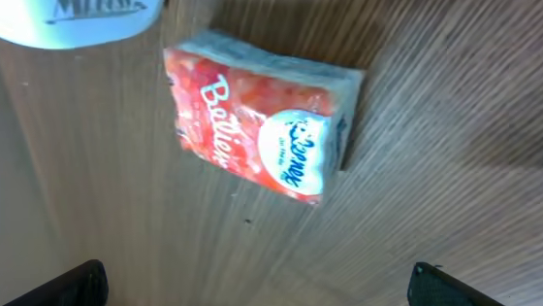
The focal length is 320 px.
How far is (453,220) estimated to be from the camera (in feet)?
0.430

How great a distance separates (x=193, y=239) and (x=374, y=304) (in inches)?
5.57

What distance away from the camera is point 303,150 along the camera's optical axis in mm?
105

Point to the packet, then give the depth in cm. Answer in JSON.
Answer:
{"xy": [261, 118], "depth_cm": 10.6}

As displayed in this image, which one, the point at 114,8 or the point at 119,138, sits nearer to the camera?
the point at 114,8

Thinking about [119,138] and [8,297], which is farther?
[8,297]

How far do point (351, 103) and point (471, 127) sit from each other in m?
0.041

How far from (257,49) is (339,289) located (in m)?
0.148

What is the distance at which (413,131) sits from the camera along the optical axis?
0.120 meters

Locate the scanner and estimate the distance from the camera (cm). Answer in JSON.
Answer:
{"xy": [57, 10], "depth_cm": 10.6}

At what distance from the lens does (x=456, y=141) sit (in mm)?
115

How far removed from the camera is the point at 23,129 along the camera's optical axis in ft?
1.010

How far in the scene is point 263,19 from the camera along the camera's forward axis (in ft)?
0.411

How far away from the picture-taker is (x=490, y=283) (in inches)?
5.45

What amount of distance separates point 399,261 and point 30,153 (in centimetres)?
37.7

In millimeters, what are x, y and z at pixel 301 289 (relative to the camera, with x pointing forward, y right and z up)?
(212, 20, -93)

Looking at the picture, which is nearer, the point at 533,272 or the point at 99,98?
the point at 533,272

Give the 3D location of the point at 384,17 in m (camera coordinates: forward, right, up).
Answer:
(0.105, 0.037, 0.044)

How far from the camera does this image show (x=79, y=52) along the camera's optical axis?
0.194m
